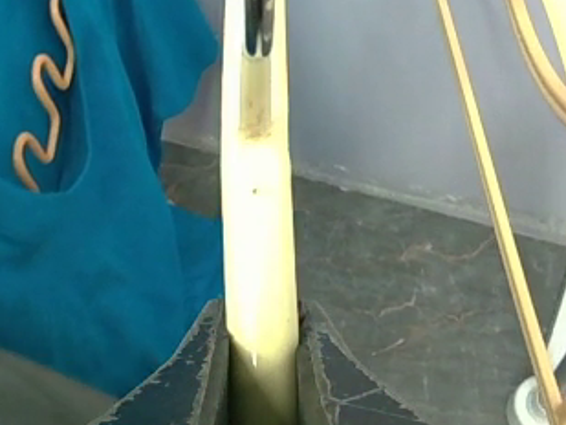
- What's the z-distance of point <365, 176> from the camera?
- 74.7 cm
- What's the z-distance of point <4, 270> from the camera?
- 29.9 cm
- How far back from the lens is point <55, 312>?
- 37.3 cm
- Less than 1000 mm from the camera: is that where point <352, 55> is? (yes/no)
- yes
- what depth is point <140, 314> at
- 48.7 cm
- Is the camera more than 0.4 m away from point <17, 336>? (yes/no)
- no
